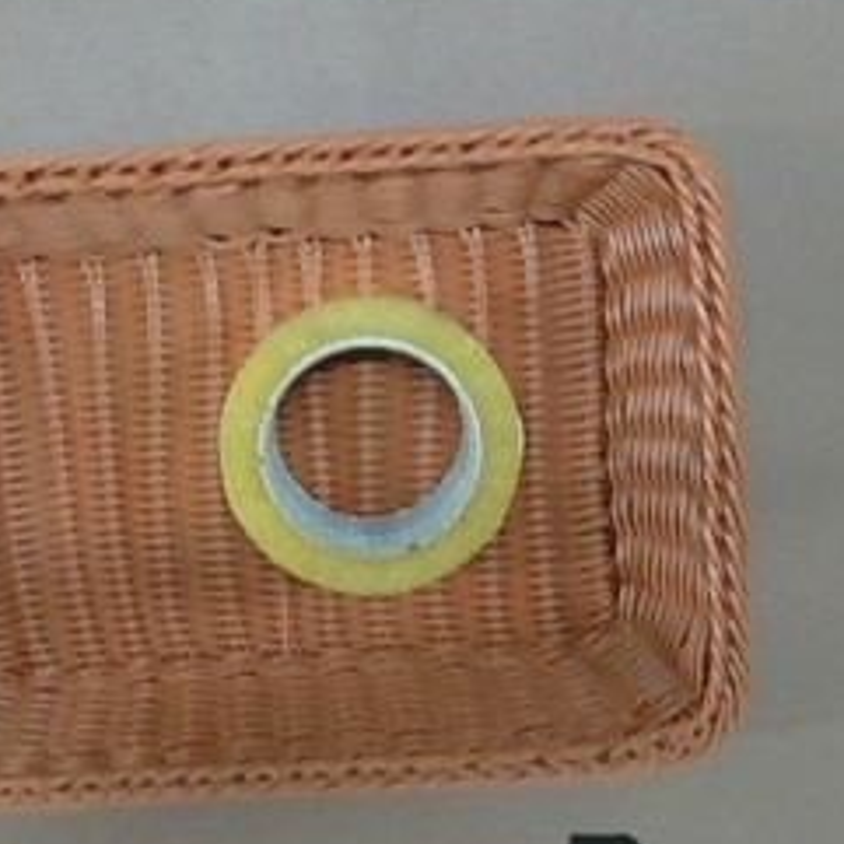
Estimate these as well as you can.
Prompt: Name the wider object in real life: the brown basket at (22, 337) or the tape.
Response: The brown basket.

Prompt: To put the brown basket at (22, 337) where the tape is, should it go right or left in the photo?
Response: Right.

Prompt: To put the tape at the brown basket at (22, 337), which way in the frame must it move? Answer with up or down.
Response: Up.

